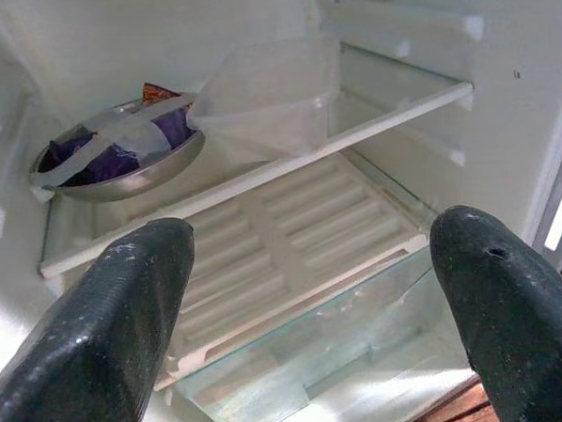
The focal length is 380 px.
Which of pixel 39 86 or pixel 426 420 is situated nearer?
pixel 39 86

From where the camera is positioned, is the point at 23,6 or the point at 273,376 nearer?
the point at 23,6

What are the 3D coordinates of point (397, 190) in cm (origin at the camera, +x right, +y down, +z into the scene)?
(15.5, -2.7, 51.2)

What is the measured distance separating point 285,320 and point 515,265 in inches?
14.15

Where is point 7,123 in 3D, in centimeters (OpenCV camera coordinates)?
(-22.6, -7.2, 32.3)

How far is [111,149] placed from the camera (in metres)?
0.33

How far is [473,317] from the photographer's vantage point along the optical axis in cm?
7.9

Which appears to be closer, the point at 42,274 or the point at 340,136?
the point at 42,274

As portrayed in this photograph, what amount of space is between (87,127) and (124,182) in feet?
0.40

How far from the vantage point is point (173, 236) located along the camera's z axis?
8.8 cm

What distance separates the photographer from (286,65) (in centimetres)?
35.8

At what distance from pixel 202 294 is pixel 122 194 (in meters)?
0.17

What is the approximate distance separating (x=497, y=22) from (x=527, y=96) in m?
0.06

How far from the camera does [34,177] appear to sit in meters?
0.32

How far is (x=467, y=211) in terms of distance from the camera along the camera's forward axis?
92 mm

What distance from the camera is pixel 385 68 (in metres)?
0.43

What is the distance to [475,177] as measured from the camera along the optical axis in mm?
388

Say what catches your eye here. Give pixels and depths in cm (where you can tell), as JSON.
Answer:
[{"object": "metal bowl", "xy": [117, 156], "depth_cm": 32.0}, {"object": "clear plastic box", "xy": [269, 89]}, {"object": "glass panel", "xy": [333, 338]}]
